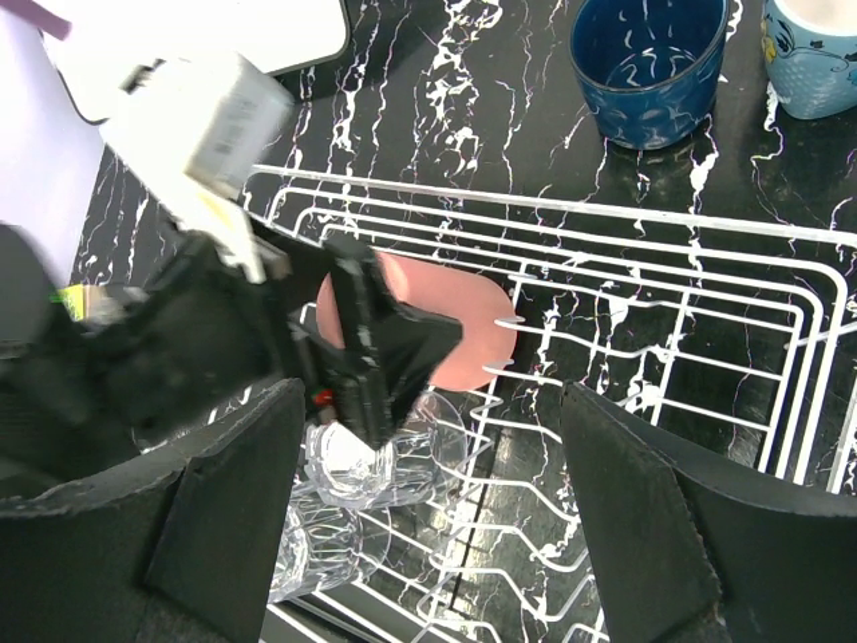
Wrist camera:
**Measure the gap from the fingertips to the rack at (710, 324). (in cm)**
26.6 cm

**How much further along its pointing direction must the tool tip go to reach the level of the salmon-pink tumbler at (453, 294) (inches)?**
5.6 in

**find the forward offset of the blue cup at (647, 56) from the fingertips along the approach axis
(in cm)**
30.1 cm

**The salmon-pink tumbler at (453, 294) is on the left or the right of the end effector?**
right

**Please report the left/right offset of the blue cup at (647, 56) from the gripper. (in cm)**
15.4 cm to the right

